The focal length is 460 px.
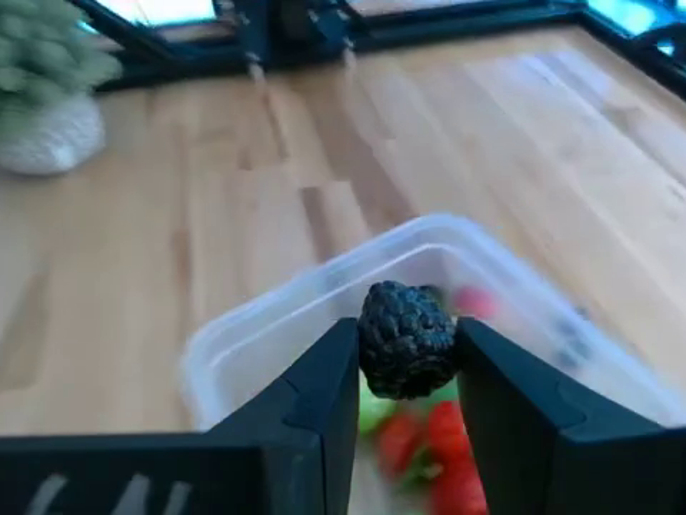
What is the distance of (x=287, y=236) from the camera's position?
0.35 meters

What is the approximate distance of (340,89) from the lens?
493 mm

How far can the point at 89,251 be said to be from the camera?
1.153 ft

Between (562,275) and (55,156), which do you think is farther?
(55,156)

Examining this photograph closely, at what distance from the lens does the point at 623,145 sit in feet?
1.34

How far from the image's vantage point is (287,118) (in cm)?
45.9

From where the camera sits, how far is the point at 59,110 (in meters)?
0.39

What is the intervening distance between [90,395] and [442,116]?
1.219 feet

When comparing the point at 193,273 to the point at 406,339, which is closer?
the point at 406,339

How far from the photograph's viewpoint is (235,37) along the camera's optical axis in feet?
1.86

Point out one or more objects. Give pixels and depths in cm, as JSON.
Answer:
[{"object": "dark bumpy berry", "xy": [406, 339], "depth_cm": 9.7}]

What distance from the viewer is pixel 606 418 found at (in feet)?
0.20

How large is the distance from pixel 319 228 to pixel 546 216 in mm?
176

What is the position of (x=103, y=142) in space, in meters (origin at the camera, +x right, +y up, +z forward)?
(-0.227, 0.109, 0.449)

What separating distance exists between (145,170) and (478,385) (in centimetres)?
39.6

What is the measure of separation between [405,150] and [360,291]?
20.6 centimetres

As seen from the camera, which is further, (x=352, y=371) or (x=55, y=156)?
(x=55, y=156)

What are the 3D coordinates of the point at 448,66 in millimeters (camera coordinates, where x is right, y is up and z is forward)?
(120, 216, 518)
